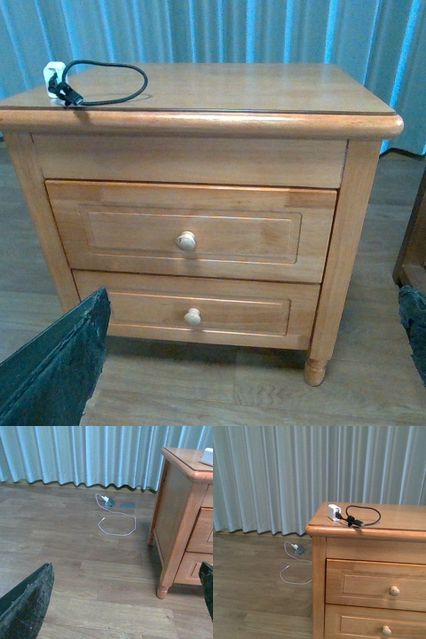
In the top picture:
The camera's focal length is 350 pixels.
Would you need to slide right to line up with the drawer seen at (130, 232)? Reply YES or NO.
NO

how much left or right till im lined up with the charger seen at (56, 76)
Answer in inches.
left by 8 in

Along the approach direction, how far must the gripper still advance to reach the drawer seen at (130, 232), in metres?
~0.34 m

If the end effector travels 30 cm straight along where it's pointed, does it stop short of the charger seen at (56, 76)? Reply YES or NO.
YES

